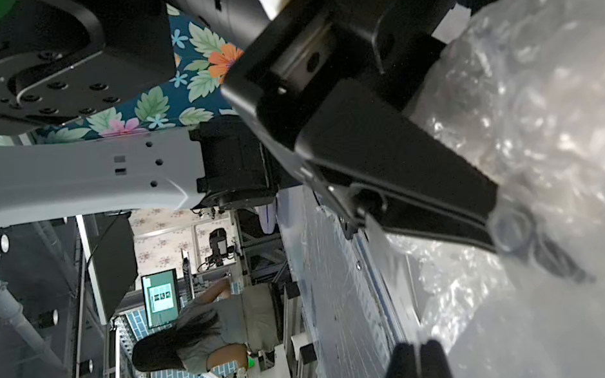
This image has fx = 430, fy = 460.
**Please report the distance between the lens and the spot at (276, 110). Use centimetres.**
11.8 centimetres

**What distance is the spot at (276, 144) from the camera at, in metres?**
0.124 metres

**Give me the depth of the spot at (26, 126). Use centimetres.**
22.0 centimetres

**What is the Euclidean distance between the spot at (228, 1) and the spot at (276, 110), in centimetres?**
5.0 centimetres

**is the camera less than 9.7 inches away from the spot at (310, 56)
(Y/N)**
Y

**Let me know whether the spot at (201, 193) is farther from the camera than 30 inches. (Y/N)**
N

